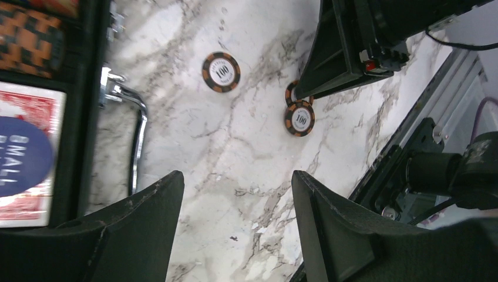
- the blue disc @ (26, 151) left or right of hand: left
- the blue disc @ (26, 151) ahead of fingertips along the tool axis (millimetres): 16
